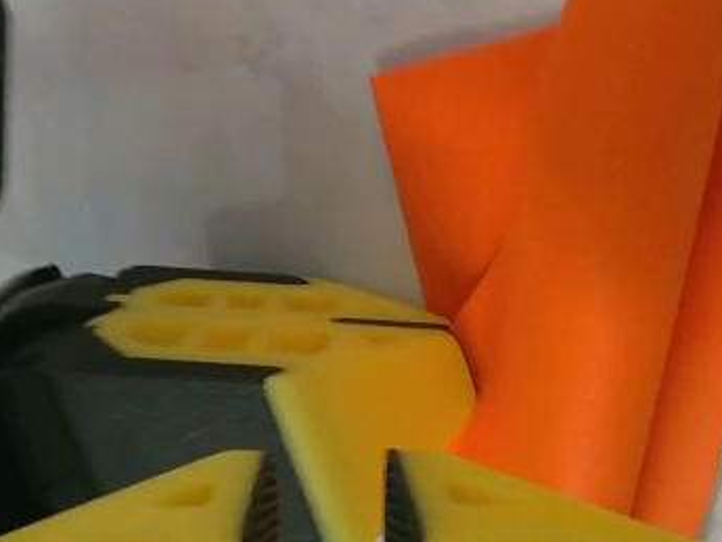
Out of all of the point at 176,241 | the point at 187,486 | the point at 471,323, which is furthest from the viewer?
the point at 176,241

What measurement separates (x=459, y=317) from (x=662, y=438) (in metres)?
0.039

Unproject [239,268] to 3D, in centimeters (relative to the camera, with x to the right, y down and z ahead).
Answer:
(-2.9, -0.1, 19.4)

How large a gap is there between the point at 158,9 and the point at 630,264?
123 millimetres

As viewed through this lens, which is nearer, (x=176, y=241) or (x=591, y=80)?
(x=591, y=80)

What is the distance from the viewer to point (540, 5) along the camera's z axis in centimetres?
12.7

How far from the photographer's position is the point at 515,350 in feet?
0.453

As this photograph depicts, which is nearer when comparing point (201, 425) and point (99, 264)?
point (201, 425)

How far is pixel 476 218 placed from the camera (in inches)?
5.77

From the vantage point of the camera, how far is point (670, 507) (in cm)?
14.0

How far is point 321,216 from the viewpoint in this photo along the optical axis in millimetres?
172

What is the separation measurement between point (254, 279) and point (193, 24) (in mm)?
60

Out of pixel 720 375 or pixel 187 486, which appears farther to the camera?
pixel 720 375

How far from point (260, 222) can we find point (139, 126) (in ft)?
0.150

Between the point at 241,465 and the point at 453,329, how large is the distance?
0.242 ft

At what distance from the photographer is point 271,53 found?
0.166 meters

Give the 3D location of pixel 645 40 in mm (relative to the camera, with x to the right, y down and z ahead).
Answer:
(37, -30, 106)

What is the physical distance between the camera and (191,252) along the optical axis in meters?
0.204

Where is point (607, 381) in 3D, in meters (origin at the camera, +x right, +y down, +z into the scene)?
(0.037, 0.016, 0.128)

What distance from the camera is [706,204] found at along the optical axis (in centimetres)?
12.1

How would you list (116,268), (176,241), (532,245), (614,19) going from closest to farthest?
1. (614,19)
2. (532,245)
3. (176,241)
4. (116,268)

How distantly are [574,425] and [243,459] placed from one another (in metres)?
0.065

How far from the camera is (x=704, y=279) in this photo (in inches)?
4.88
